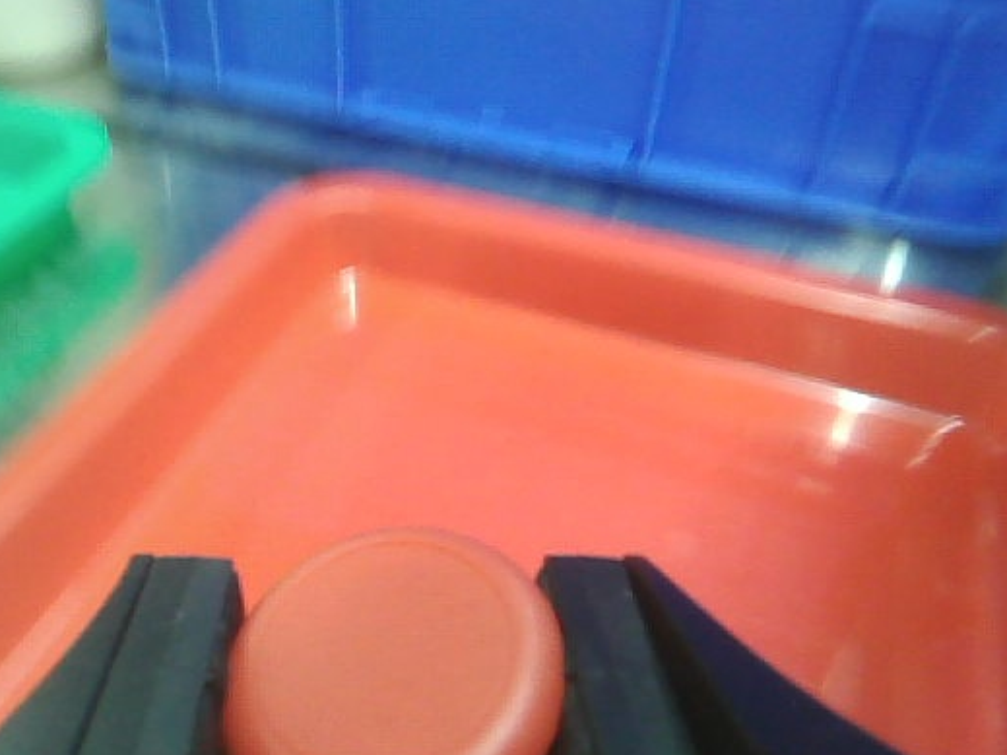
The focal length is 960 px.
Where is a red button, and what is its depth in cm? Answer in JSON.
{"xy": [398, 672], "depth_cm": 8.9}
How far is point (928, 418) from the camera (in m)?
0.291
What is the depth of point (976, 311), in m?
0.285
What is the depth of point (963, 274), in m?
0.351
